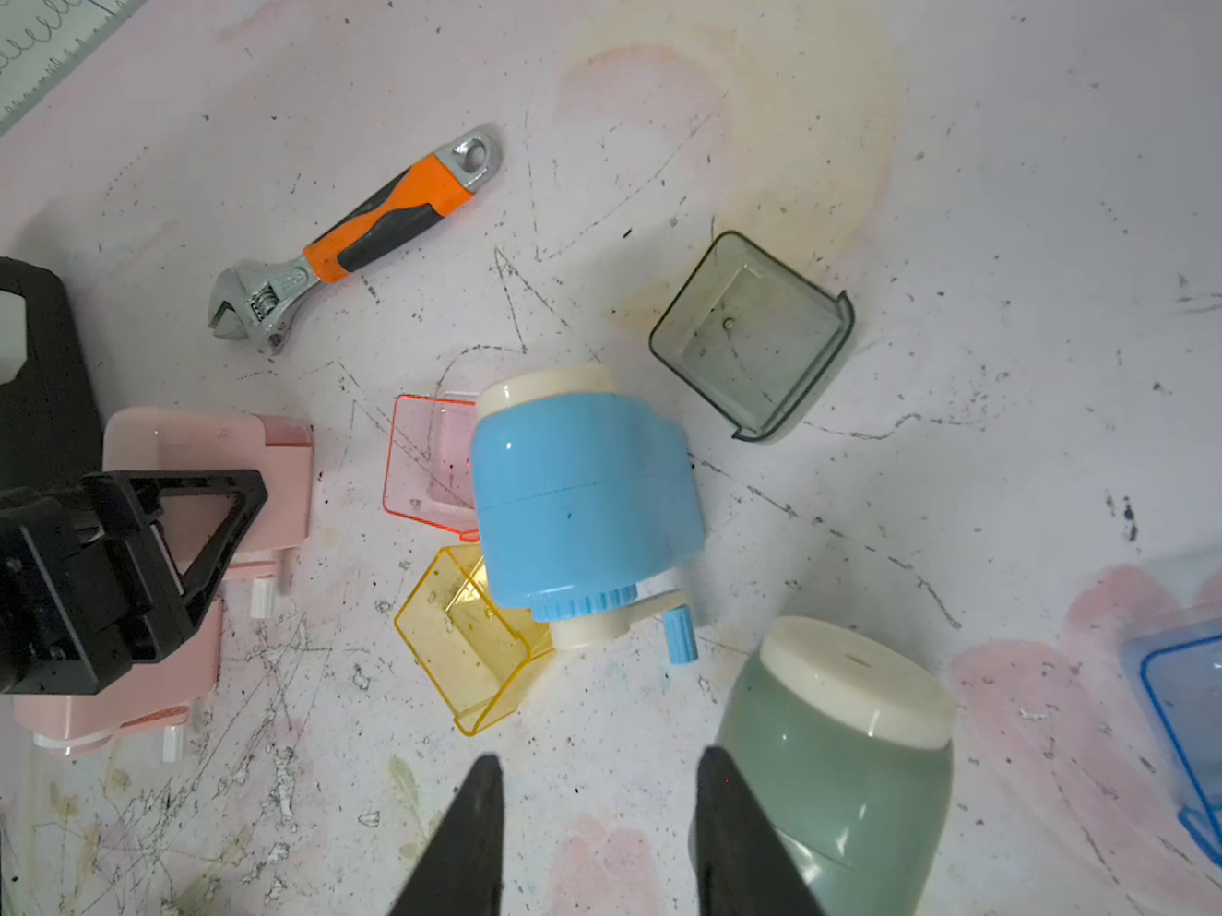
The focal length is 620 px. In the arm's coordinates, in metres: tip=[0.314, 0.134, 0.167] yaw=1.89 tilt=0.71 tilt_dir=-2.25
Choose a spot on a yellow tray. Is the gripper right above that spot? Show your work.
Yellow tray: pixel (470, 642)
Going straight down, the gripper lands at: (766, 625)
Gap right in the picture ≈ -0.135 m
Gap up in the picture ≈ -0.017 m
Picture right, in the arm's axes = (cos(yaw), sin(yaw)) = (cos(1.89), sin(1.89)) = (-0.314, 0.949)
Picture up, in the arm's axes = (-sin(yaw), cos(yaw)) = (-0.949, -0.314)
Move = gap right · picture right + gap up · picture up = -0.135 · (-0.314, 0.949) + (-0.017) · (-0.949, -0.314) = (0.059, -0.123) m
Goal = tip + move = (0.314, 0.134) + (0.059, -0.123) = (0.373, 0.011) m
Length of the move = √(0.059² + (-0.123)²) = 0.136 m
Lined up (within 0.02 m)? 0.136 ≥ 0.02, so no
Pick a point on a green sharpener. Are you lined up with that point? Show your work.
Green sharpener: pixel (836, 775)
Going straight down, the gripper lands at: (766, 625)
Gap right in the picture ≈ 0.029 m
Gap up in the picture ≈ -0.018 m
Picture right, in the arm's axes = (cos(yaw), sin(yaw)) = (cos(1.89), sin(1.89)) = (-0.314, 0.949)
Picture up, in the arm's axes = (-sin(yaw), cos(yaw)) = (-0.949, -0.314)
Move = gap right · picture right + gap up · picture up = 0.029 · (-0.314, 0.949) + (-0.018) · (-0.949, -0.314) = (0.008, 0.033) m
Goal = tip + move = (0.314, 0.134) + (0.008, 0.033) = (0.322, 0.167) m
Length of the move = √(0.008² + 0.033²) = 0.034 m
Lined up (within 0.02 m)? 0.034 ≥ 0.02, so no
